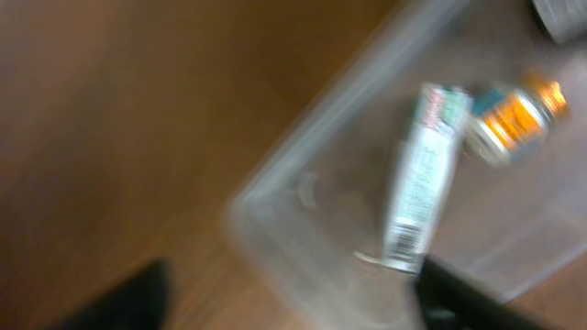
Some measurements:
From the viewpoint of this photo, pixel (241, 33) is 10.2 inches away.
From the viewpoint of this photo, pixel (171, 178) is 11.5 inches away.
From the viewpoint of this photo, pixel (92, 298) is 13.2 inches away.
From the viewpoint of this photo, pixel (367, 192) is 9.8 inches away.
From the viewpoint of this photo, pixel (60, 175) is 12.8 inches away.
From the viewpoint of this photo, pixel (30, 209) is 13.4 inches away.
